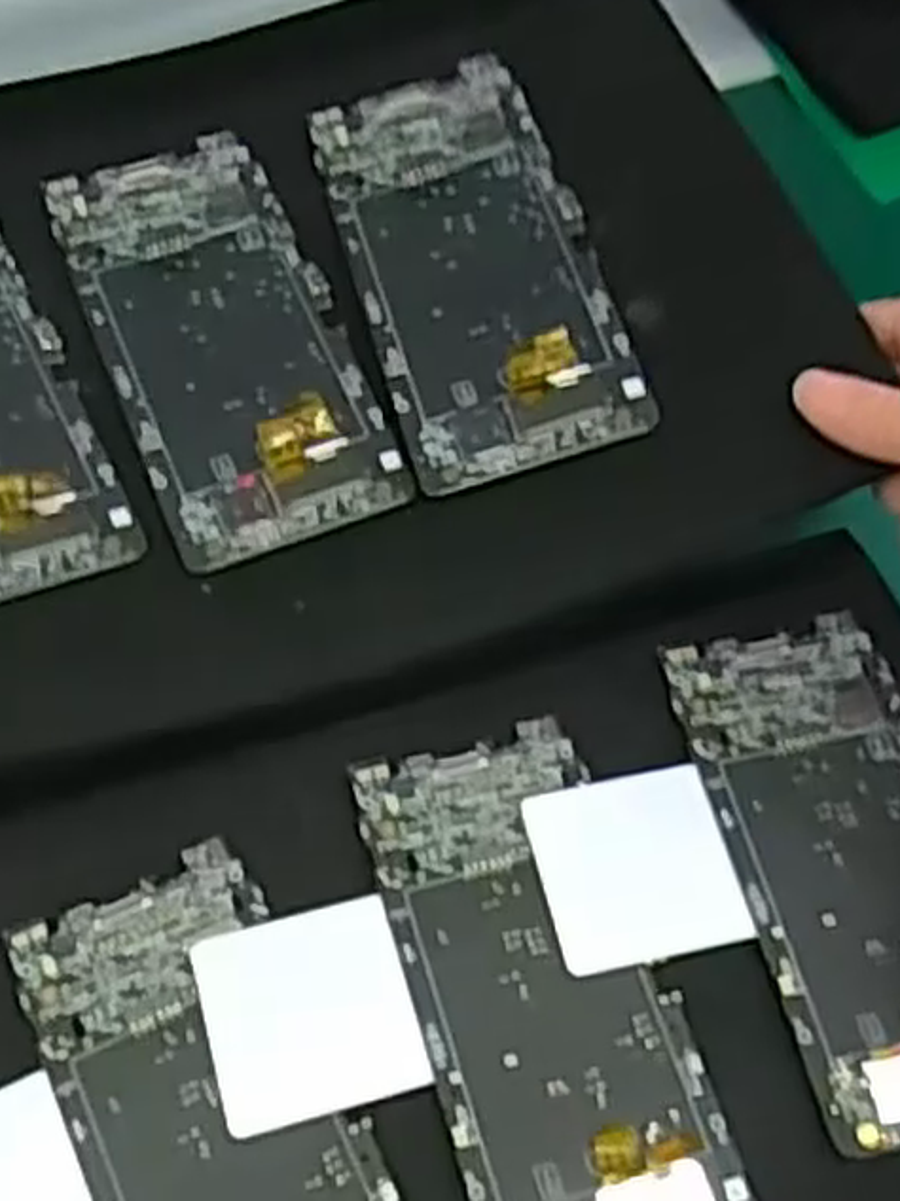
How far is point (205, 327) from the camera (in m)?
0.420
